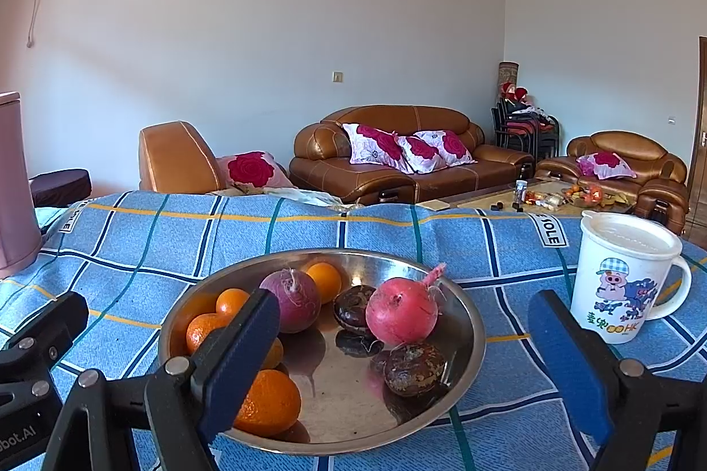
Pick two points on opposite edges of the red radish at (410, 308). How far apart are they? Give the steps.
Actual span ≈ 4.6 cm
Edge pixels: (401, 277), (420, 340)
Span in the image = √((420 - 401)² + (340 - 277)²) = 66 px
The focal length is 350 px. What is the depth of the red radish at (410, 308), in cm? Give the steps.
Distance from the camera = focal length × actual span / span in the image = 350 × 4.6 / 66 = 24.4 cm
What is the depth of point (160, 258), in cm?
32.2
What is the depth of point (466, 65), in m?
3.894
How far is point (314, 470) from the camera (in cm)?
14.3
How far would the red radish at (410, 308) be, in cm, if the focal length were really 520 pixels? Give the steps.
Distance from the camera = focal length × actual span / span in the image = 520 × 4.6 / 66 = 36.2 cm
